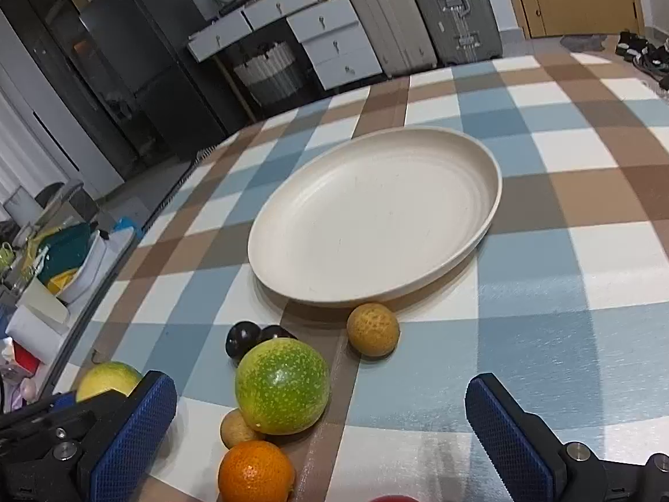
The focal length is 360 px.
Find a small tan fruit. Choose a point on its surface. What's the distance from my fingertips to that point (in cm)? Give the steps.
Where the fingertips would meet: pixel (323, 377), depth ≈ 12.9 cm
Small tan fruit: pixel (372, 329), depth ≈ 17.8 cm
Ahead = object depth - fingertip depth = 17.8 - 12.9 = 4.9 cm
Right of the fingertips ≈ 2.5 cm
Down from the fingertips ≈ -1.1 cm
Straight-line distance = sqrt(ahead^2 + right^2 + down^2) = sqrt(4.9^2 + 2.5^2 + (-1.1)^2) = 5.6 cm
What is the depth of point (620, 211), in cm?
17.2
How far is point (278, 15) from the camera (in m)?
1.448
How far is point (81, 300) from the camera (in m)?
0.696
